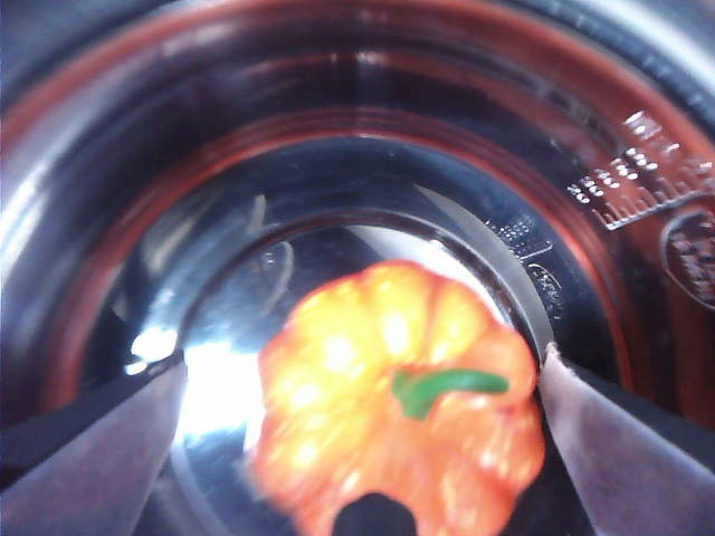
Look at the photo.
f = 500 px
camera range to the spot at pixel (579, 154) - 0.134 m
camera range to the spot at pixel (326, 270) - 0.174 m
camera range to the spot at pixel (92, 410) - 0.084 m
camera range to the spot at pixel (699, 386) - 0.130 m
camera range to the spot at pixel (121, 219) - 0.133 m
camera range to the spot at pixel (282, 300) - 0.169 m
